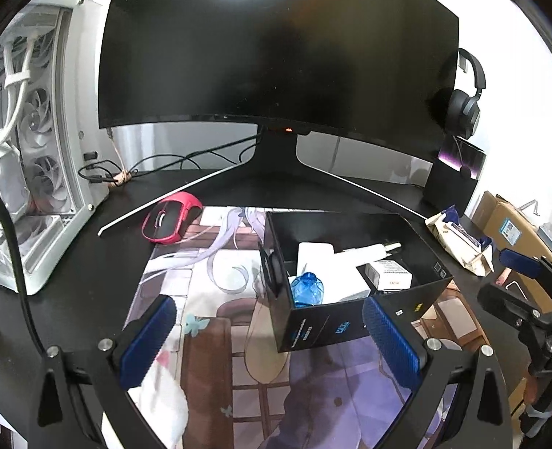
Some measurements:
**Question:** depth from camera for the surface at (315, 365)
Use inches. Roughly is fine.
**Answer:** 6 inches

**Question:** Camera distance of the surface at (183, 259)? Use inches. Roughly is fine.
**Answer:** 10 inches

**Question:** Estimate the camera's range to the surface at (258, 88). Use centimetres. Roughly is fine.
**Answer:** 26 centimetres

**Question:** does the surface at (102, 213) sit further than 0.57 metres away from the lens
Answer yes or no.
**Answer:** no

